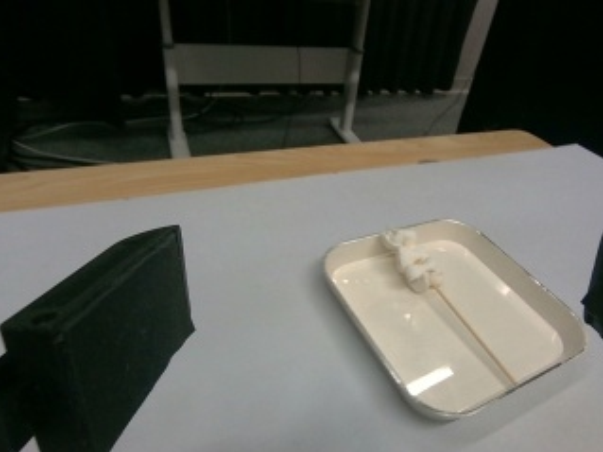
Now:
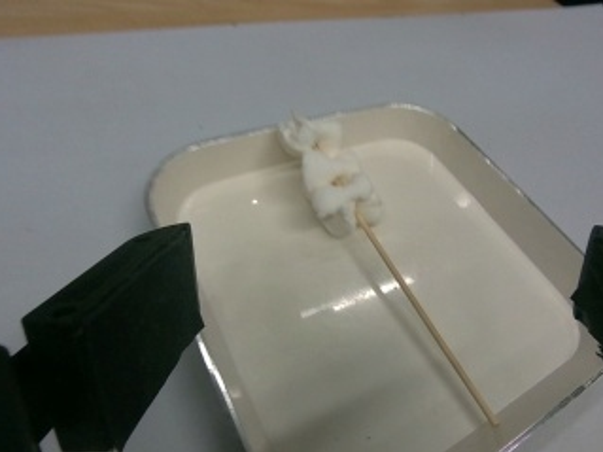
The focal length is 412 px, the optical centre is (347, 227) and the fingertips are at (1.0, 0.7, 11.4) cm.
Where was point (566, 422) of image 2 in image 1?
[557, 389]
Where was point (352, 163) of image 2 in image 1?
[424, 252]
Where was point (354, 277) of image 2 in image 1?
[431, 313]
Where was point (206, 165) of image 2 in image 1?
[346, 254]
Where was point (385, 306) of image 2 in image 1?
[451, 328]
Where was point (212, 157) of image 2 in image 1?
[349, 249]
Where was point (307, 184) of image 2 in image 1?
[402, 263]
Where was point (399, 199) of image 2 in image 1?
[450, 273]
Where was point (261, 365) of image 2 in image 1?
[395, 354]
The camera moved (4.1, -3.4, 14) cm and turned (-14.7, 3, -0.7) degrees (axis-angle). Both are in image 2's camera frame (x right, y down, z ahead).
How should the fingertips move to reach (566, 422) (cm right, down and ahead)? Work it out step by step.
In image 1: (557, 389)
Lens distortion: small
Without the rotation = (557, 389) rotated by (14.7, -3, 0.7) degrees = (517, 276)
Parallax in y = 276 - 422 = -146 px
Pixels from centre = 276 - 227 = 49 px
Depth = (focal length * move down - pixels from centre * move ahead) / parallax = (412 * (-3.4) - 49 * 14) / (-146) = (-1400.8 - 686) / (-146) = -2086.8 / (-146) = 14.3 cm
Right of the camera: about 7.7 cm
Down from the camera: about 6.9 cm
From the fingertips = (right, down, depth) - fingertips = (7.7, 6.9, 14.3) - (1.0, 0.7, 11.4) = (6.7, 6.2, 2.9) cm
Is that point where the fingertips would close? no
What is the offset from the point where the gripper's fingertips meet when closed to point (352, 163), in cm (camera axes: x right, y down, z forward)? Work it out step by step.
In image 1: (424, 252)
Lens distortion: small
Without the rotation = (424, 252) rotated by (14.7, -3, 0.7) degrees = (403, 146)
Parallax in x = 403 - 352 = 51 px
Pixels from centre = 403 - 347 = 56 px
Depth = (focal length * move right - pixels from centre * move ahead) / parallax = (412 * 4.1 - 56 * 14) / 51 = (1689.2 - 784) / 51 = 905.2 / 51 = 17.7 cm
Right of the camera = (x - centre x) * depth / focal length = (352 - 347) * 17.7 / 412 = 0.2 cm
Down from the camera = (y - centre y) * depth / focal length = (163 - 227) * 17.7 / 412 = -2.7 cm
From the fingertips = (right, down, depth) - fingertips = (0.2, -2.7, 17.7) - (1.0, 0.7, 11.4) = (-0.8, -3.4, 6.3) cm
Is that point where the fingertips would close? no
